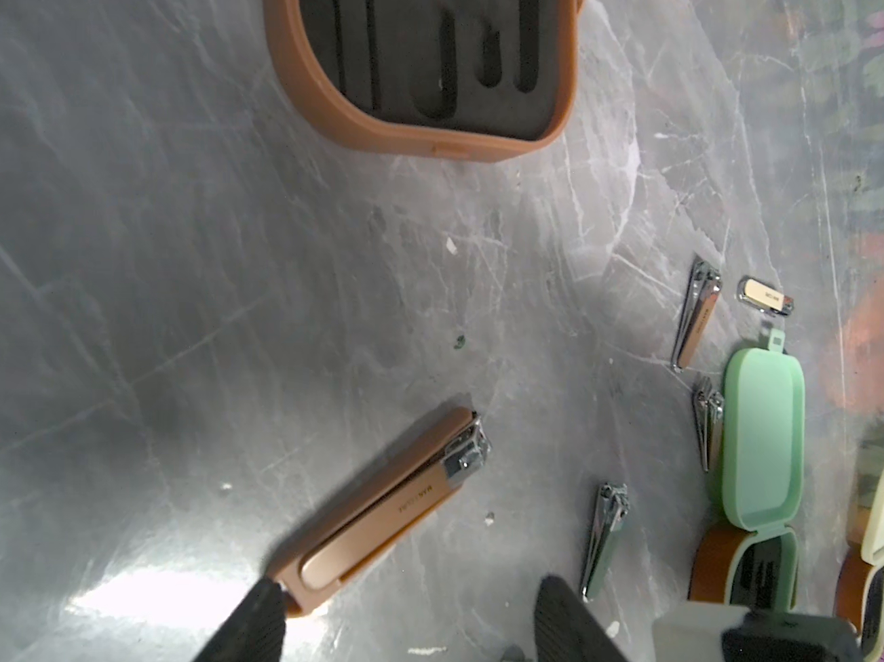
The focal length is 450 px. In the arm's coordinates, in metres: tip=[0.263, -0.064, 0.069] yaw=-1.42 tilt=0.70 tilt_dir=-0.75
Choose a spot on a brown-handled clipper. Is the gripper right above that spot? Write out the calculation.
Brown-handled clipper: at (351, 536)
Going straight down, the gripper lands at: (316, 505)
Gap right in the picture: about 0.008 m
Gap up in the picture: about -0.008 m
Picture right, in the arm's axes = (cos(yaw), sin(yaw)) = (cos(-1.42), sin(-1.42)) = (0.150, -0.989)
Picture up, in the arm's axes = (-sin(yaw), cos(yaw)) = (0.989, 0.150)
Move = gap right * picture right + gap up * picture up = 0.008 * (0.150, -0.989) + (-0.008) * (0.989, 0.150) = (-0.007, -0.009) m
New position = tip + move = (0.263, -0.064) + (-0.007, -0.009) = (0.256, -0.073) m
Distance to move = sqrt((-0.007)^2 + (-0.009)^2) = 0.011 m
Lined up (within 0.02 m)? 0.011 < 0.02, so yes
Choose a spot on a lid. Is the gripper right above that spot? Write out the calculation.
Lid: at (762, 378)
Going straight down, the gripper lands at: (316, 505)
Gap right in the picture: about 0.315 m
Gap up in the picture: about 0.016 m
Picture right, in the arm's axes = (cos(yaw), sin(yaw)) = (cos(-1.42), sin(-1.42)) = (0.150, -0.989)
Picture up, in the arm's axes = (-sin(yaw), cos(yaw)) = (0.989, 0.150)
Move = gap right * picture right + gap up * picture up = 0.315 * (0.150, -0.989) + 0.016 * (0.989, 0.150) = (0.063, -0.309) m
New position = tip + move = (0.263, -0.064) + (0.063, -0.309) = (0.326, -0.373) m
Distance to move = sqrt(0.063^2 + (-0.309)^2) = 0.315 m
Lined up (within 0.02 m)? 0.315 >= 0.02, so no
